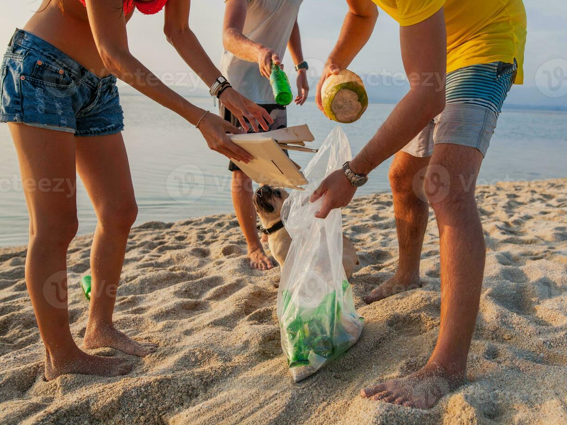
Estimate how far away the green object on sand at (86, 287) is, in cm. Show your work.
Endpoints: (88, 274), (88, 300)
Real span ≈ 15.2 cm
Span in pixels = 300 - 274 = 26 px
Focal length ≈ 470 px
Depth = focal length × real span / span in pixels = 470 × 15.2 / 26 = 274.8 cm
